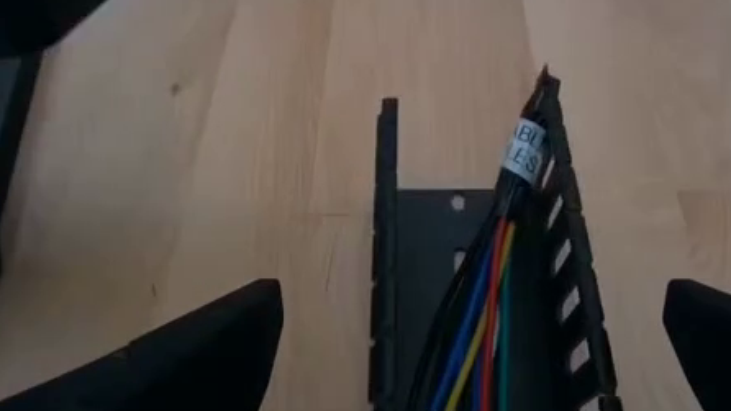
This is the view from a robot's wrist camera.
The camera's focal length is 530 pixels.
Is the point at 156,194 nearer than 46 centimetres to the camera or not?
yep
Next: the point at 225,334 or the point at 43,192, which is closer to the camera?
The point at 225,334 is closer to the camera.
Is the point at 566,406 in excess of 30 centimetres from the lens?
nope
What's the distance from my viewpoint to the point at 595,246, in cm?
Its depth is about 16.4 centimetres.
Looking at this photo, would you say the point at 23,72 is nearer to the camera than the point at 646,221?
nope
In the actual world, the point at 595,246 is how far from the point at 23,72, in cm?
~22.1 centimetres
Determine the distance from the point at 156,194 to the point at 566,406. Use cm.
~14.8 centimetres
